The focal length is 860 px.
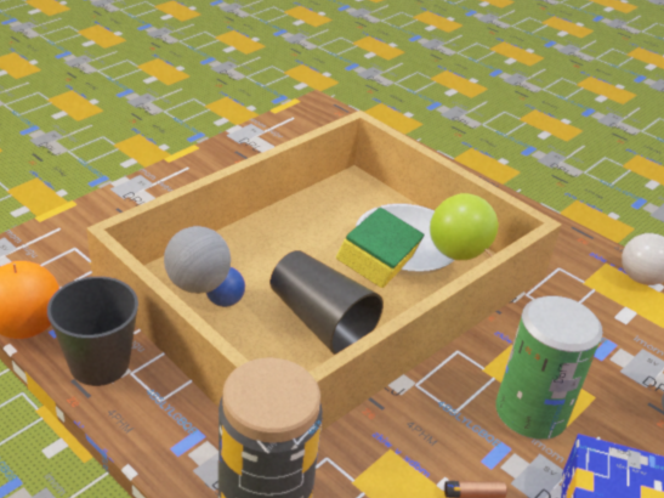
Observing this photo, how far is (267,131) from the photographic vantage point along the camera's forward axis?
3.863 ft

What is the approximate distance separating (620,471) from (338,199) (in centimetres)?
47.6

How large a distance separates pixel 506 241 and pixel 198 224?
1.142ft

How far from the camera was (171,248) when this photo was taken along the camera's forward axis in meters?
0.82

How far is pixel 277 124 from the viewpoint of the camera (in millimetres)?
1195

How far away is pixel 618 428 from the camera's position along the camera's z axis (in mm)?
822

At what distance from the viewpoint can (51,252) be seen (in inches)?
37.06

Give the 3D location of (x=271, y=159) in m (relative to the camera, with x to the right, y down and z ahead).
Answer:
(-0.071, -0.104, 0.997)

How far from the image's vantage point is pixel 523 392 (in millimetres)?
771

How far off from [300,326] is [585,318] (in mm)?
280

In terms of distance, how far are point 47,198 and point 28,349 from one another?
1.68 m

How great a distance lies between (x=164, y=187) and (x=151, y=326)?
26.9 cm

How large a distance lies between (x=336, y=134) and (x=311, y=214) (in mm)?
109

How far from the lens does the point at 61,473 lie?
1.71 metres

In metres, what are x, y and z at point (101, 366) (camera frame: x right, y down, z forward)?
(-0.212, 0.108, 0.776)

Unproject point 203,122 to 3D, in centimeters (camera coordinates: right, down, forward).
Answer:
(-42.5, -42.0, 280.3)

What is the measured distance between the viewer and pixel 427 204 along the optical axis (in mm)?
1054

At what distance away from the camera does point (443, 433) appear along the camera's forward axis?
797 mm
